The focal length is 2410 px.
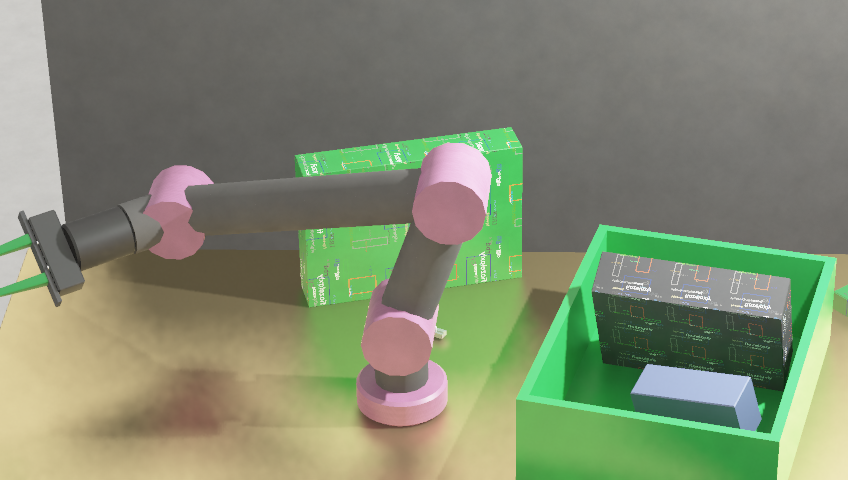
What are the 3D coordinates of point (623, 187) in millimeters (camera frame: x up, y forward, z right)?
(76, 3494, 290)

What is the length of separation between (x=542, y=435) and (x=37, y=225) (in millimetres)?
684

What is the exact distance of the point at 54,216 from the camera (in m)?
2.948

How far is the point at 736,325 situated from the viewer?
9.280ft

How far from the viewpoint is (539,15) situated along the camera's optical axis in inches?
132.16

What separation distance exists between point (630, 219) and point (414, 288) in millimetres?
788

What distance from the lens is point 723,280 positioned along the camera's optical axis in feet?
9.294

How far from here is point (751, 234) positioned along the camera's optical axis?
3.526 meters

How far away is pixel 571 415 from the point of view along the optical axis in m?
2.708

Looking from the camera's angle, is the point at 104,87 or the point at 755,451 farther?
the point at 104,87

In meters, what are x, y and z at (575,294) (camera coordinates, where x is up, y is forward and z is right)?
(-0.066, 2.905, 0.183)

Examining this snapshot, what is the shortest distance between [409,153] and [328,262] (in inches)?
6.93

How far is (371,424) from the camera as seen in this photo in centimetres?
288.8

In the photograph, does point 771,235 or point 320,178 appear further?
point 771,235

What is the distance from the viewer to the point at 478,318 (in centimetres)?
308.4

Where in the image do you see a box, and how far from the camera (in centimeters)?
[693,318], 284.1 centimeters

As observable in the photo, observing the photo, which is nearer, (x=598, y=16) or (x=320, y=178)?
(x=320, y=178)

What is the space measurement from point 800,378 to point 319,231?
0.662 m
